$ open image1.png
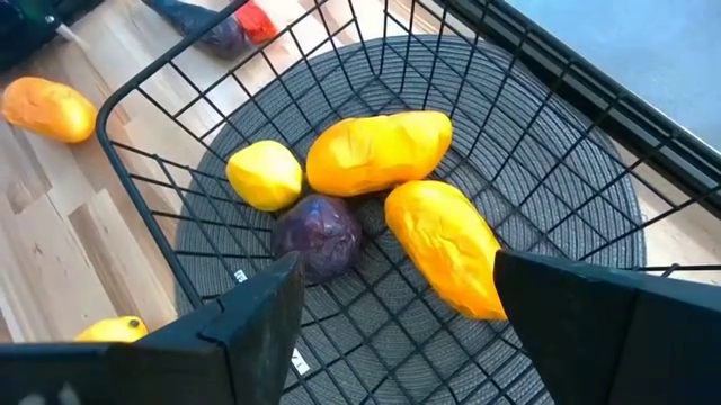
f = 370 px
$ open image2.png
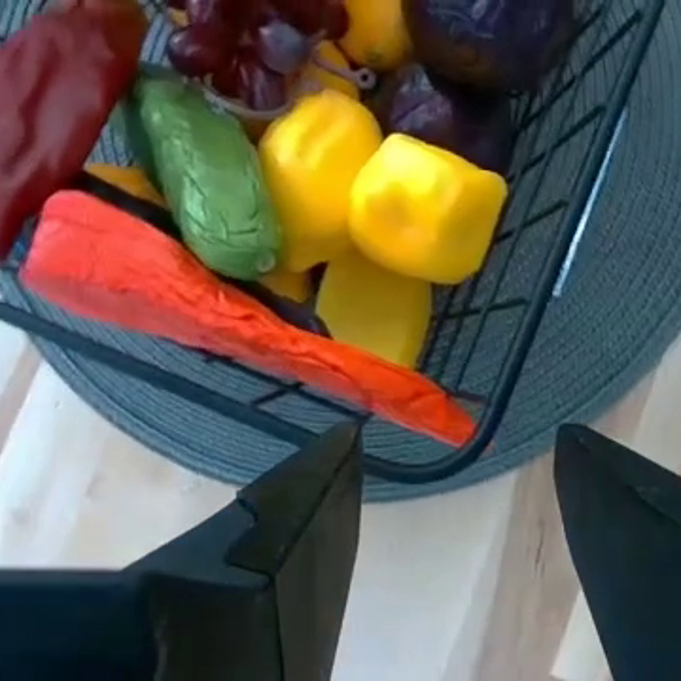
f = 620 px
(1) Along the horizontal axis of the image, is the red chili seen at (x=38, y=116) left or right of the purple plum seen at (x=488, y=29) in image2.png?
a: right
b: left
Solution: b
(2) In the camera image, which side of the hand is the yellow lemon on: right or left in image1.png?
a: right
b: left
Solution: b
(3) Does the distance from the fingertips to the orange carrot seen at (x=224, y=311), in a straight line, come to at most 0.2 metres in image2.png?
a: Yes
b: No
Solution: a
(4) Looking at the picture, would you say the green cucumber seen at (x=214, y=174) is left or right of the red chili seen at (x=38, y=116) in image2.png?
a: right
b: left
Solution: a
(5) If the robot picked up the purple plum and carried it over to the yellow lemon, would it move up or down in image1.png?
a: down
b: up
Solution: b
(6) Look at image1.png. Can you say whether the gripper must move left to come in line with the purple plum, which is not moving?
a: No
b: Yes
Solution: b
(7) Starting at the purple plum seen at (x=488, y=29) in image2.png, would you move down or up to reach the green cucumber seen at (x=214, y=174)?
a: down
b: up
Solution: a
